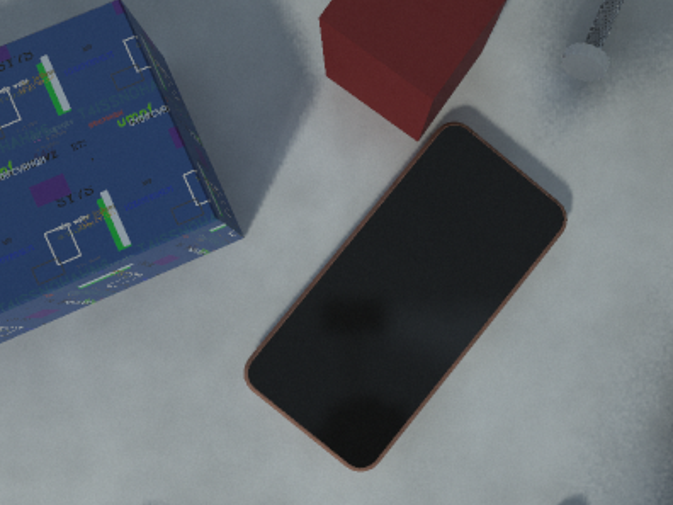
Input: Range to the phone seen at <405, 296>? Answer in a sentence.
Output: Along the camera's viewing axis, the phone seen at <405, 296> is 23.5 centimeters out.
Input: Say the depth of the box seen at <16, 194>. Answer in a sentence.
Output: Looking through the camera, the box seen at <16, 194> is about 20.5 centimeters away.
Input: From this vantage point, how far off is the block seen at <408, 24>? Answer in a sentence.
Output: The block seen at <408, 24> lies at roughly 20.6 centimeters from the camera.
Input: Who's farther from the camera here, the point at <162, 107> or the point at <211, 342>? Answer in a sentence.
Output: Comparing how far the point at <162, 107> and the point at <211, 342> are from the camera, the farther is the point at <211, 342>.
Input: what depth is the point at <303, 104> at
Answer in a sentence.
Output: Relative to the camera, the point at <303, 104> sits at a depth of 25.4 centimeters.
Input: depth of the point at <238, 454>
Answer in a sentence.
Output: From the viewpoint of this photo, the point at <238, 454> is 23.9 centimeters away.
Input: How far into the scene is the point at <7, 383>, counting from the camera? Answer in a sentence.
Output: From where the picture was taken, the point at <7, 383> is about 24.5 centimeters away.
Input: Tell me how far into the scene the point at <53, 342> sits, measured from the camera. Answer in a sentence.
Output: The point at <53, 342> sits 24.6 centimeters from the camera.
